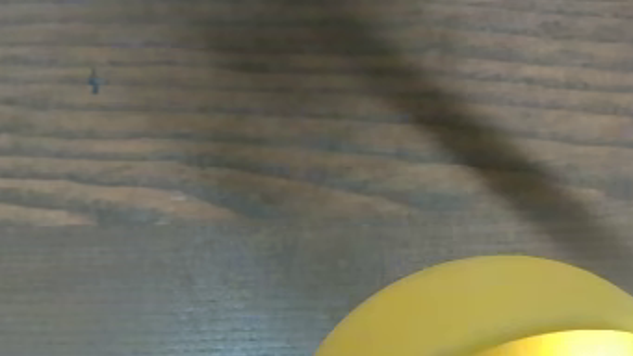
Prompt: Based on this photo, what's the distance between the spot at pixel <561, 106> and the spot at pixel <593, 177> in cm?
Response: 3 cm

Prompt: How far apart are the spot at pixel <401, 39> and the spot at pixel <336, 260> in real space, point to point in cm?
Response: 10 cm

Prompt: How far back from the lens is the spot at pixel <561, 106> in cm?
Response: 27 cm

